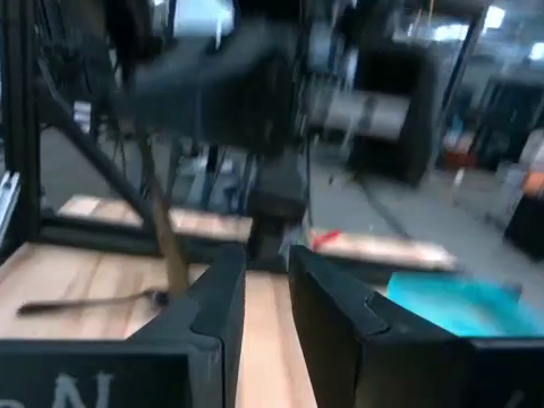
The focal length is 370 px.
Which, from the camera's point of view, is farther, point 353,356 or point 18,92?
point 18,92

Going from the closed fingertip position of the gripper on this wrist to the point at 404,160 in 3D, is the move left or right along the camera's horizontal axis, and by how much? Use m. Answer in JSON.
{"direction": "right", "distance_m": 0.052}

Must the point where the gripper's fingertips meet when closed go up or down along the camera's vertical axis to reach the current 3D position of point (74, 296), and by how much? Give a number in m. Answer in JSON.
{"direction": "down", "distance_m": 0.097}

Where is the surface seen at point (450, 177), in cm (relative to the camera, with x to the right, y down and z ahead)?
(233.4, -35.3, 504.5)

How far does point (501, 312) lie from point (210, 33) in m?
0.568

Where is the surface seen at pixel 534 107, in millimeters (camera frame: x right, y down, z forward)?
(3132, -1163, 4655)

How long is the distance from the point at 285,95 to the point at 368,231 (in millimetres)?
2973

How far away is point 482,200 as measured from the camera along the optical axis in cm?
451.2

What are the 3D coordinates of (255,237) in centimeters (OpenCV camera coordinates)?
(-2.3, 4.4, 49.2)

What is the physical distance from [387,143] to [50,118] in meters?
0.457

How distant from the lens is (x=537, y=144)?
4744mm

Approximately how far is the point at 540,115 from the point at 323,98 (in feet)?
18.427

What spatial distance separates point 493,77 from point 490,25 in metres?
0.588

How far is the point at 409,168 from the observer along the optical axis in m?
0.152

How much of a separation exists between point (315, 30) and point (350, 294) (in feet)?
0.474

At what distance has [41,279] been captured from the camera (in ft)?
1.479

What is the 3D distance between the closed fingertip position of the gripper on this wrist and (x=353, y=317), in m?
0.046

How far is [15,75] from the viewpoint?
1.380 ft

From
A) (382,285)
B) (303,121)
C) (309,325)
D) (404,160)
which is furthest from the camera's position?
(382,285)

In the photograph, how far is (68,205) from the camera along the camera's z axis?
2.098 feet

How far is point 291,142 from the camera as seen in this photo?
0.581 feet

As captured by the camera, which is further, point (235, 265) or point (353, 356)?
point (235, 265)

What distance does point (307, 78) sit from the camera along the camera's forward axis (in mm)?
171

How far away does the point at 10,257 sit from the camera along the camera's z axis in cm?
47.3

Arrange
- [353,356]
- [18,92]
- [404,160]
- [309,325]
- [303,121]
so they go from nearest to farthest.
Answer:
[353,356]
[309,325]
[404,160]
[303,121]
[18,92]

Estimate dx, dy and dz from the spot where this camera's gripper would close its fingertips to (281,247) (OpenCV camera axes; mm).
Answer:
(11, 40, 385)

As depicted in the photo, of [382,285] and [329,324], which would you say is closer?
[329,324]
